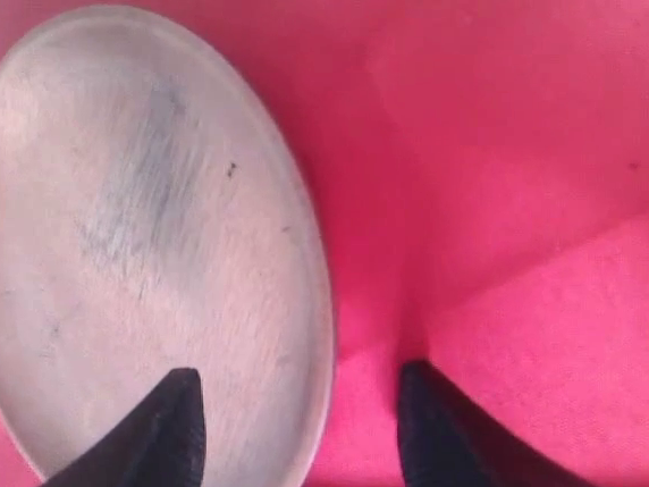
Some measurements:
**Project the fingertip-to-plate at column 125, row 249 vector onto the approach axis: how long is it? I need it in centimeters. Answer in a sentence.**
The along-axis distance from the fingertips to the plate at column 125, row 249 works out to 5.0 cm.

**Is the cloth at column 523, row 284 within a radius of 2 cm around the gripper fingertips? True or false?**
False

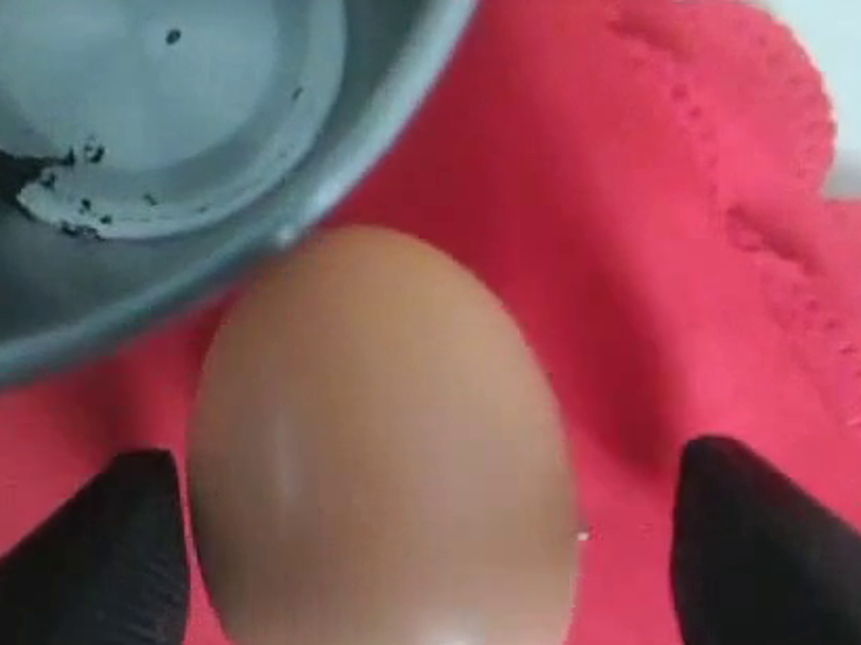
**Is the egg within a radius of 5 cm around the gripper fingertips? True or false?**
True

